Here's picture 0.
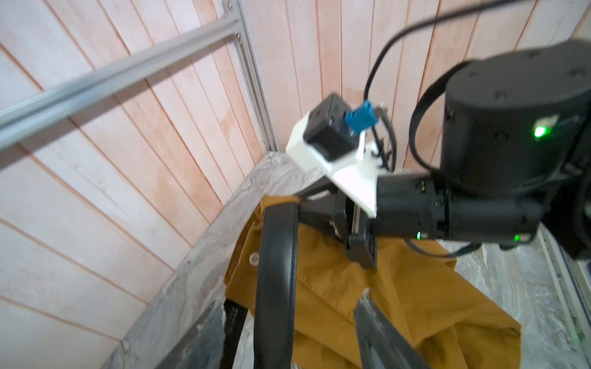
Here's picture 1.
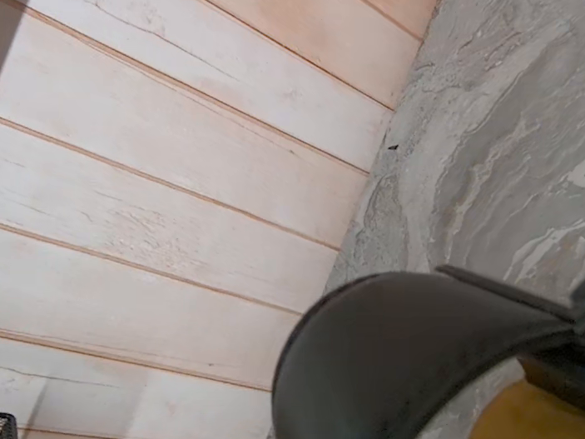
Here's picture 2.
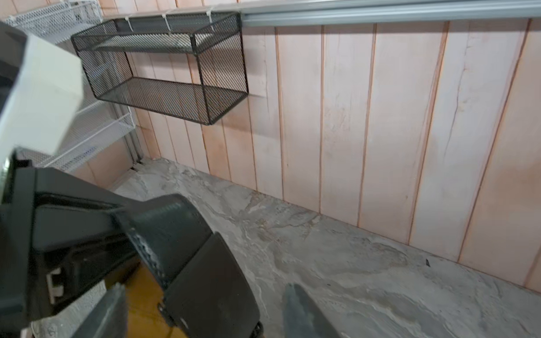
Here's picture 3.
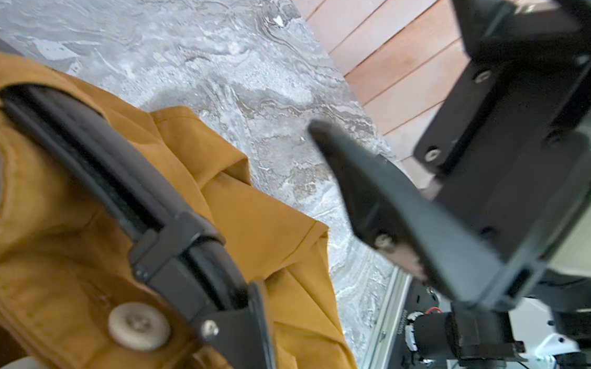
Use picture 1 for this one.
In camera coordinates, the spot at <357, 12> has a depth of 490 mm.
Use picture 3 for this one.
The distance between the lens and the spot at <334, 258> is 483 mm.
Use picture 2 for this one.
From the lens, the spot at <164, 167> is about 810 mm away.
